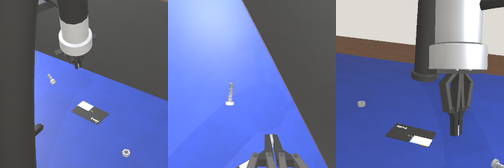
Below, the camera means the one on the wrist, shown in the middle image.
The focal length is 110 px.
Figure out the distance from the fingertips to the bolt located at (230, 96). (in millimetres) No need to be exact.

97 mm

